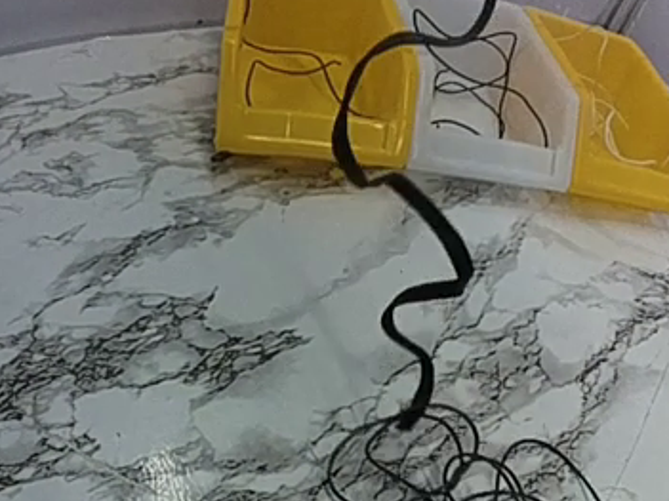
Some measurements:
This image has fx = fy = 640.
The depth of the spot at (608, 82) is 54 cm.
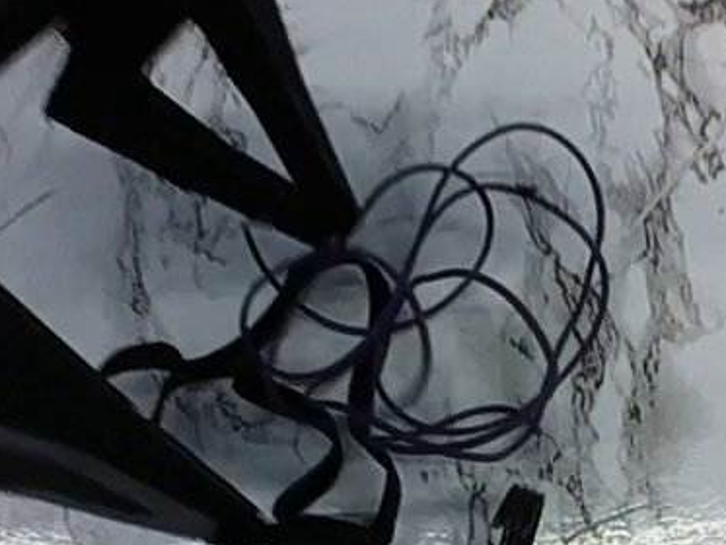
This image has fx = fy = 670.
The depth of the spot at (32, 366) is 7 cm.
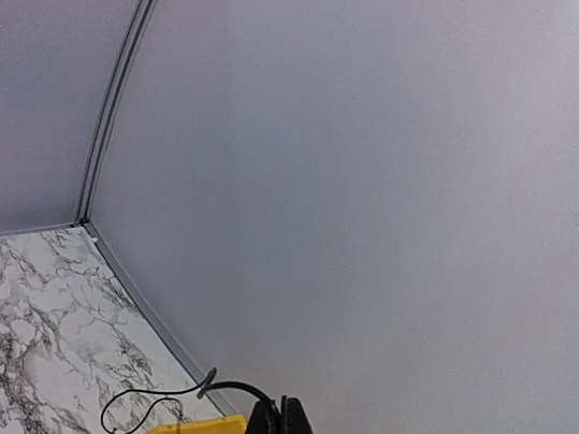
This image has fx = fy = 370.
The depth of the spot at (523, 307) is 35 cm.
